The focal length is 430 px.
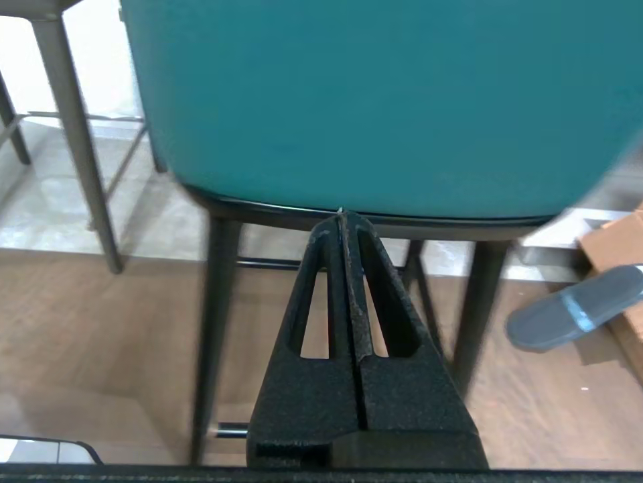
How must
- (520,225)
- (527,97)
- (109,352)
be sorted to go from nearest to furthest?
(527,97) → (520,225) → (109,352)

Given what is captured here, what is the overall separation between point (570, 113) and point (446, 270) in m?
0.863

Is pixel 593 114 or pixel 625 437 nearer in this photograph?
pixel 593 114

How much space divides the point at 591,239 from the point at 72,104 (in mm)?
1090

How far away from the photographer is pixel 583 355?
0.930m

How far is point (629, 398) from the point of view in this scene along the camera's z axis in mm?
870

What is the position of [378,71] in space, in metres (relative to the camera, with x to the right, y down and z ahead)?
(0.030, -0.090, 0.229)

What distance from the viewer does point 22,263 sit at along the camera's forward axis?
925mm

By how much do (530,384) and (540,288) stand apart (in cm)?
28.6

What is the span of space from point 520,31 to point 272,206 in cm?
18.5

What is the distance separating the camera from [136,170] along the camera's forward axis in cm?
122.4

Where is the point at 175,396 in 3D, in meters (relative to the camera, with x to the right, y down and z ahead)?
(-0.261, 0.275, 0.755)

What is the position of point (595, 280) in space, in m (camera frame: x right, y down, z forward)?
(0.563, 0.079, 0.897)

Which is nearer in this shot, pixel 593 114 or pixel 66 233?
pixel 593 114

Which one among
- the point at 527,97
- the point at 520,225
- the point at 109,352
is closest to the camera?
the point at 527,97

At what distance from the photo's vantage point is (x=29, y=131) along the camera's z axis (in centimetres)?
129.8

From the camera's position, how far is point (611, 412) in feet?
2.765

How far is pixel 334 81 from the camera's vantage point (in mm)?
236

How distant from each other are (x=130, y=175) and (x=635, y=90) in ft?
3.957

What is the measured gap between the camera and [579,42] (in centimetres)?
21.6

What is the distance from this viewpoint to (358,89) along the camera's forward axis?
238mm

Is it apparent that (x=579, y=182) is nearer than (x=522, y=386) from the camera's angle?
Yes

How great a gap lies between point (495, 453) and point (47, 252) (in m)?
1.015
